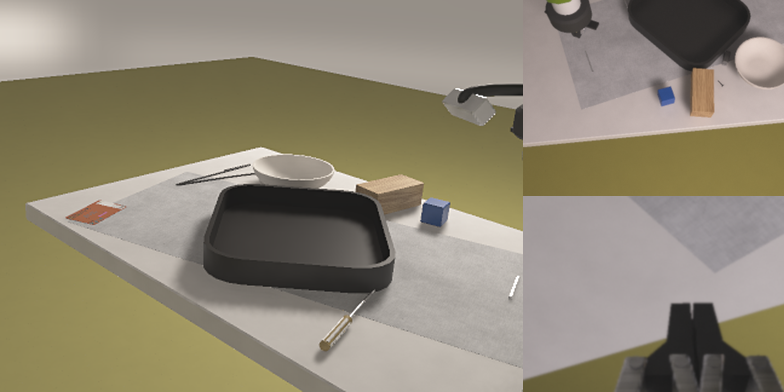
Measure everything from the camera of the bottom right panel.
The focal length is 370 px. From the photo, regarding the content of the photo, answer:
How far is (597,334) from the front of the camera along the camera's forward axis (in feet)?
1.34

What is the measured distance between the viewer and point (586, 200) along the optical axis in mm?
277

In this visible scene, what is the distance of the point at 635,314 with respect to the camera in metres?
0.38

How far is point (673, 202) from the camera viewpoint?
0.906 ft

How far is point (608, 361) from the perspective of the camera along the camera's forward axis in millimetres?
1737

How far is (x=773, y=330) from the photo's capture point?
1.53 m
